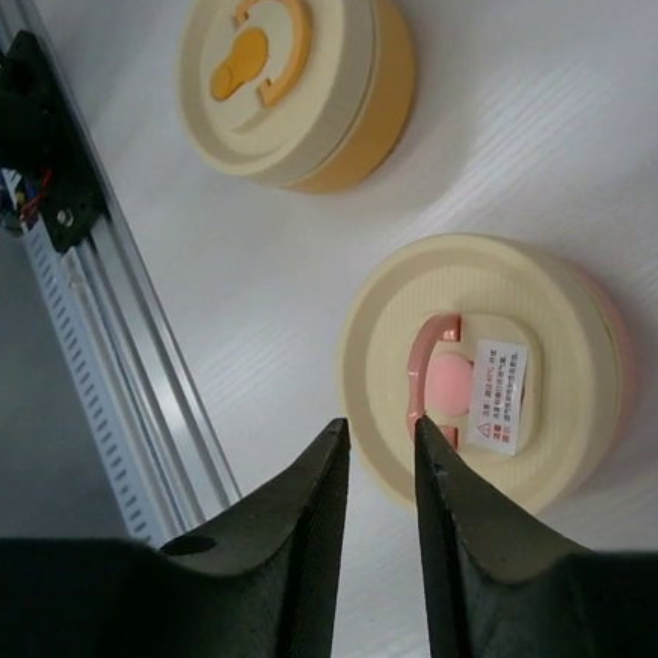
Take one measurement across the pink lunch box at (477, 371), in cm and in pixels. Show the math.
Real size: about 12.6 cm
Endpoints: (338, 364), (636, 379)
Size in pixels = sqrt((636 - 338)^2 + (379 - 364)^2) = 298 px
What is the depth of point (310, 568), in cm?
6.6
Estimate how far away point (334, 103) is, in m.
0.260
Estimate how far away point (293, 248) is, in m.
0.356
